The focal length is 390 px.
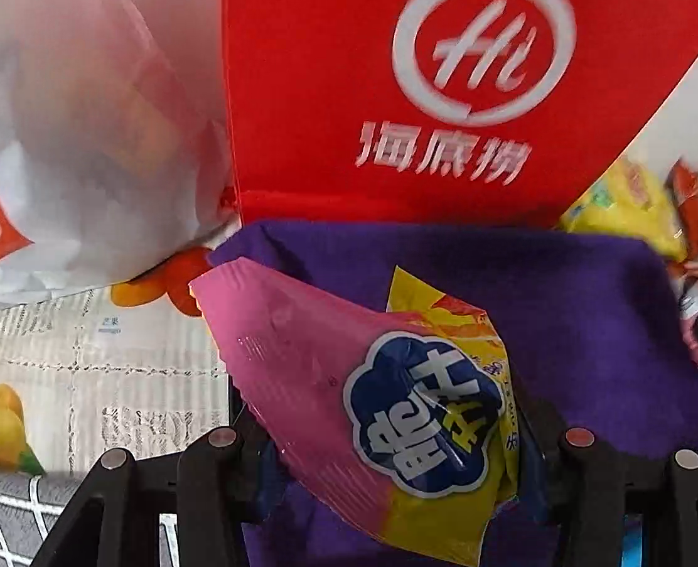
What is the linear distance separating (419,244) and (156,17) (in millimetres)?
226

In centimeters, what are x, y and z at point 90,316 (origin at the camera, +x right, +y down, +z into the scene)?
(-16.7, 2.3, 20.7)

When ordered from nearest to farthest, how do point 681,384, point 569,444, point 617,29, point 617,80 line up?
point 569,444 < point 617,29 < point 617,80 < point 681,384

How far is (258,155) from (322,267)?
0.260 ft

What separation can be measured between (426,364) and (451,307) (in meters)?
0.04

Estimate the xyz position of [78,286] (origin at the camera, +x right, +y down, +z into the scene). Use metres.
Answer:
(-0.172, 0.004, 0.201)

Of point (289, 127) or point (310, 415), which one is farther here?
point (289, 127)

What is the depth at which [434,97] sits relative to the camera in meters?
0.16

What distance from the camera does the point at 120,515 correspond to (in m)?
0.06

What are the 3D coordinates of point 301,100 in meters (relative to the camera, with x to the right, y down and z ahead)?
(-0.023, -0.081, 0.160)

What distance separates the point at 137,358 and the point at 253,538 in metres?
0.12

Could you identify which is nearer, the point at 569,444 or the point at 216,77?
the point at 569,444

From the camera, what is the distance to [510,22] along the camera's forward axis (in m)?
0.12

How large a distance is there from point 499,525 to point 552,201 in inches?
7.90

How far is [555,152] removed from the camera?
0.19m

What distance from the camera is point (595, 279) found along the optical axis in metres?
0.26

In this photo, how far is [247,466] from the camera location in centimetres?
7.6

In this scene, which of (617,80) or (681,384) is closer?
(617,80)

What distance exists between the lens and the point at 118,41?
0.434ft

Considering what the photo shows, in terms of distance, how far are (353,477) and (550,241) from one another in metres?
0.23

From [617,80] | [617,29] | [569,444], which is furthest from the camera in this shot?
[617,80]

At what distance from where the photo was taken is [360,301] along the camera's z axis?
0.23m

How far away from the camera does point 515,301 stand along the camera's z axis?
246 millimetres
